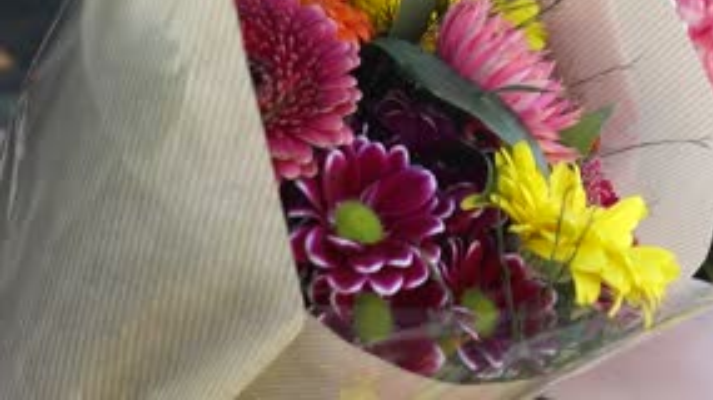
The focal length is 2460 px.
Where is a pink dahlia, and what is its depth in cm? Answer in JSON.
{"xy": [296, 76], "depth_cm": 107.4}
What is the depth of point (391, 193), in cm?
108.8
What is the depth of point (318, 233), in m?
1.06
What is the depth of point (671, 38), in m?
1.28
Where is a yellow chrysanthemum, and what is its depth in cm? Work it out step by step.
Location: (579, 231)
Edges: (496, 168), (664, 293)
Size in the image = √((664 − 496)² + (293 − 168)²) = 209 px
Physical size ≈ 9.4 cm
Depth = focal length × physical size ÷ size in the image = 2460 × 9.4 ÷ 209 = 110.6 cm
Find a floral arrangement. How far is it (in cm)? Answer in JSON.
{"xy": [426, 143], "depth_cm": 114.3}
